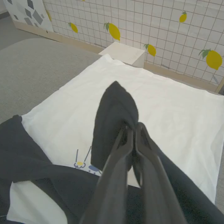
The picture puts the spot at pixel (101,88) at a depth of 36.3 centimetres.
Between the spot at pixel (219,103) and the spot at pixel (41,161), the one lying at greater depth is the spot at pixel (219,103).
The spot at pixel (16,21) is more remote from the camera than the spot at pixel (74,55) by 95.4 centimetres.
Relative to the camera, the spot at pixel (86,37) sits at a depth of 110.3 centimetres.
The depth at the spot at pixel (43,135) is 28.7 centimetres.
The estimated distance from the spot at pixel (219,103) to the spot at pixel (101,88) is 27.1 centimetres.
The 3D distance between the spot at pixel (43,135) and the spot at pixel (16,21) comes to 161.7 centimetres.
